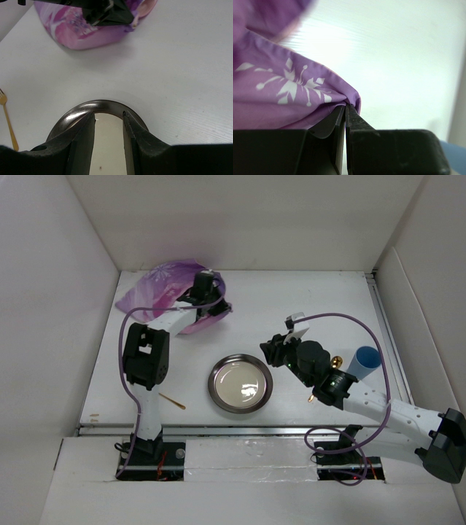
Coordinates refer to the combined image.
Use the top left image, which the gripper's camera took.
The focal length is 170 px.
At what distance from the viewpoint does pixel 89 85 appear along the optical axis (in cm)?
41.9

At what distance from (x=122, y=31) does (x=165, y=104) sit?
0.19m

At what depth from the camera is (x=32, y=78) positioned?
0.49 meters

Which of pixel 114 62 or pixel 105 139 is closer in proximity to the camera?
pixel 105 139

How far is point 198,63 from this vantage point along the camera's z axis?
377 millimetres

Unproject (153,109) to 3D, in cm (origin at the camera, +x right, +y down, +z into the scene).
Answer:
(7.4, 4.4, 34.5)

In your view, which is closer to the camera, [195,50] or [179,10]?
[195,50]

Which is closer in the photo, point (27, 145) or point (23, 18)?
point (27, 145)

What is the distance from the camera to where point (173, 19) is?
0.45 meters

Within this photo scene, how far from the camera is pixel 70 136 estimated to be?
0.298 feet

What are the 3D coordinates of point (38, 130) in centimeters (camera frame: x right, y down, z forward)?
(-18.7, 10.1, 40.5)

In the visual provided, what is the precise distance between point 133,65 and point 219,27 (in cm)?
22.1

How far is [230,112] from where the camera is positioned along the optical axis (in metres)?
0.31

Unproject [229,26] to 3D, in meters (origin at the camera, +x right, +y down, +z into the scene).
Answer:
(0.261, -0.139, 0.403)

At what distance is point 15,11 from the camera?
0.65 m

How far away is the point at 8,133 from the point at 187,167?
0.49m

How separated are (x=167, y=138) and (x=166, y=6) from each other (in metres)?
0.36

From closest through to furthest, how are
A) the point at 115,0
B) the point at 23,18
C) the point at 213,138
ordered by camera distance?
the point at 213,138, the point at 115,0, the point at 23,18

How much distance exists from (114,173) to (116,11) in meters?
0.30

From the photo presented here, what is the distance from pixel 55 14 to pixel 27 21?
22.2 centimetres

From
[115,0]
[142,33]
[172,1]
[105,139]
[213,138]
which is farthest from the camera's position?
[172,1]

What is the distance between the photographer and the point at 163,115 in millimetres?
333

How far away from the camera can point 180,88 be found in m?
0.36
